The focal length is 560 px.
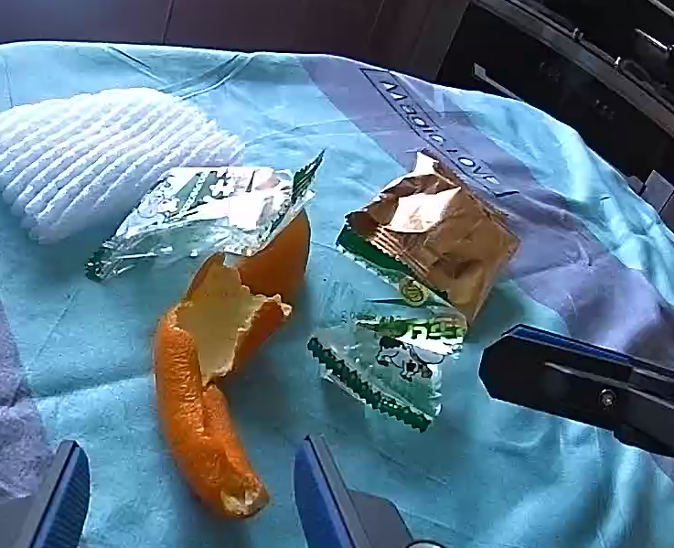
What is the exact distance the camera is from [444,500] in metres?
0.175

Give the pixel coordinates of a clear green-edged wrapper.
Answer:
(389, 357)

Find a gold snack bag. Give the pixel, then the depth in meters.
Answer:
(434, 238), 0.256 meters

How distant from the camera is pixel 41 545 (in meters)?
0.072

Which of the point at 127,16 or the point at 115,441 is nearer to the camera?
the point at 115,441

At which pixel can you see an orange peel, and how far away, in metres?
(215, 357), 0.158 metres

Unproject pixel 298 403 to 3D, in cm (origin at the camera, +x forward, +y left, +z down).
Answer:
(18.0, 1.2, 4.2)

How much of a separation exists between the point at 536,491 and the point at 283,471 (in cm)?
10.3

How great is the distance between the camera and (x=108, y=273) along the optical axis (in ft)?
0.607

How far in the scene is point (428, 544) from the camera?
8.2 centimetres

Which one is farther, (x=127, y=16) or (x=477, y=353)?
(x=127, y=16)

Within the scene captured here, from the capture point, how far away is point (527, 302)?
29.4cm

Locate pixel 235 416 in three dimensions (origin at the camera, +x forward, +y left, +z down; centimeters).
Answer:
(16.5, 3.0, 4.3)

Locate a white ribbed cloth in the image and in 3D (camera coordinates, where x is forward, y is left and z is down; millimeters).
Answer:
(87,155), at (201, 95, -48)

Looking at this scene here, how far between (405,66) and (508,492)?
147.1cm

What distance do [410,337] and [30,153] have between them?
0.156 m

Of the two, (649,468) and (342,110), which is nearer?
(649,468)

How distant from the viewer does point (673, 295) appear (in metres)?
0.402

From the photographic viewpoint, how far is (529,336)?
0.521 feet

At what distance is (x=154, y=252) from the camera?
7.10 inches

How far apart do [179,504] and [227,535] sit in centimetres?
1.5
